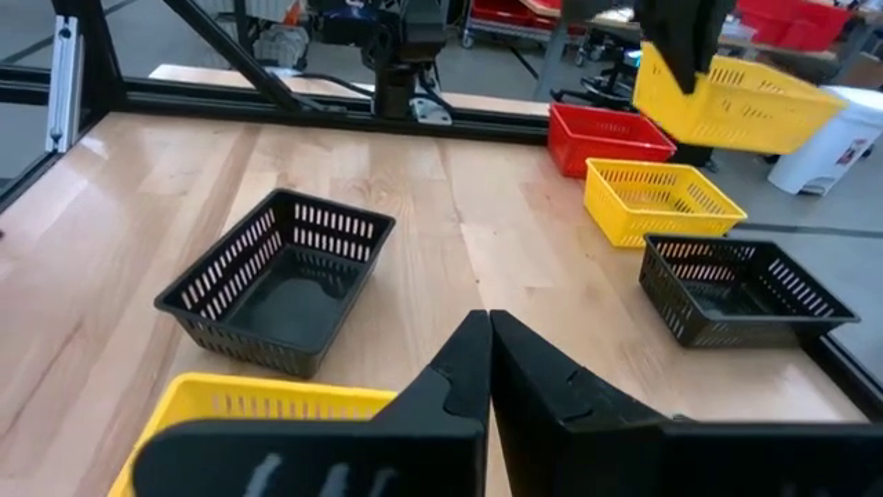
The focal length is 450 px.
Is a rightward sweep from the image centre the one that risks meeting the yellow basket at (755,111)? yes
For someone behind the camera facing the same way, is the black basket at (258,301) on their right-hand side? no
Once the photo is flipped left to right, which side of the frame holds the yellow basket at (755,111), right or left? left
